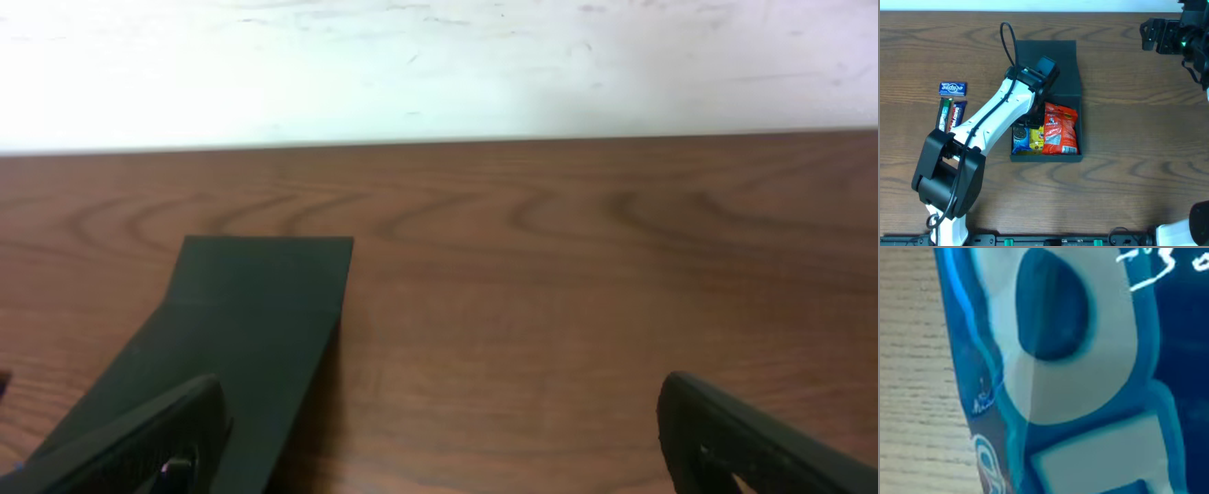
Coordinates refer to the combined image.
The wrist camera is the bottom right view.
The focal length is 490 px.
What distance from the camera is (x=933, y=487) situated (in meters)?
0.215

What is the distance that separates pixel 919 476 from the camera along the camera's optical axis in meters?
0.214

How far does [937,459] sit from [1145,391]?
6.12 inches

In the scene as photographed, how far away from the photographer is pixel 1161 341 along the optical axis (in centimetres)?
6.4

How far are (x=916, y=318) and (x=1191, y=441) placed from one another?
0.439ft

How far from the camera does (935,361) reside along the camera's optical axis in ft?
0.611

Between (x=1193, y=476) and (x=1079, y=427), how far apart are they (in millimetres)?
18

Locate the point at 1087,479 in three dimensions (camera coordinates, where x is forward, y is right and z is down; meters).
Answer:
(0.070, 0.006, 0.015)

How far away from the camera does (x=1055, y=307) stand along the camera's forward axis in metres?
0.066

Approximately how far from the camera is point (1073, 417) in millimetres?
68

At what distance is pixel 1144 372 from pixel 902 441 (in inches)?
6.34

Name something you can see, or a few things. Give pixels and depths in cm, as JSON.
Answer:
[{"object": "blue Oreo packet", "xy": [1108, 342], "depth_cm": 6.5}]

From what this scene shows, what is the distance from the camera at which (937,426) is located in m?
0.199

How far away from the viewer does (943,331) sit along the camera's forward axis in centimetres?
18.0

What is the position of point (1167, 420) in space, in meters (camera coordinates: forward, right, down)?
(0.066, 0.017, 0.007)
